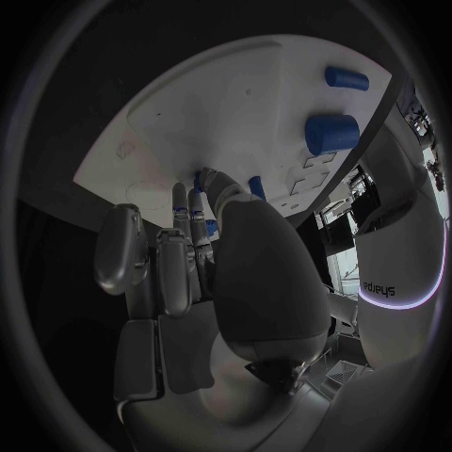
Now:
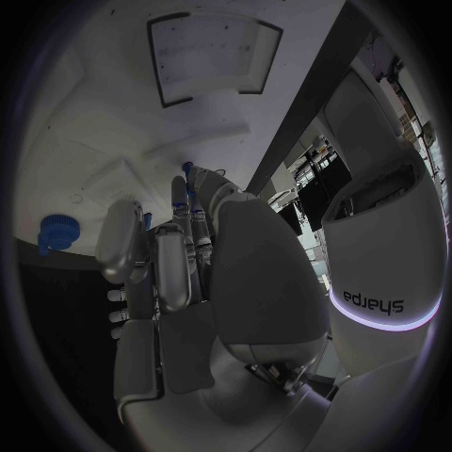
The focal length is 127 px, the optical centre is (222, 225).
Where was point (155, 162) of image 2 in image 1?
[274, 202]
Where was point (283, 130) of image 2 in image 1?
[332, 180]
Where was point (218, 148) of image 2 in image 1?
[300, 196]
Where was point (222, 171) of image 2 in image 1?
[298, 204]
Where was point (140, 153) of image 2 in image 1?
[270, 199]
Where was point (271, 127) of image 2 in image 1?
[325, 182]
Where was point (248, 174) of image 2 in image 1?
[310, 202]
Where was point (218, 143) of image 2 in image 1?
[300, 194]
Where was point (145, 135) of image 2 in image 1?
[275, 194]
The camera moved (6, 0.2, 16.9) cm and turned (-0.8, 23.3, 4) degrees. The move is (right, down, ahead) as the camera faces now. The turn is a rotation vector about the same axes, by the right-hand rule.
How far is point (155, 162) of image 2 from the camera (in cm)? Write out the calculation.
In image 1: (274, 202)
Lens distortion: too large to triangulate
Depth ≈ 10.5 cm
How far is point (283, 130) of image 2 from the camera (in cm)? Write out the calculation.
In image 1: (332, 180)
Lens distortion: too large to triangulate
Depth ≈ 14.7 cm
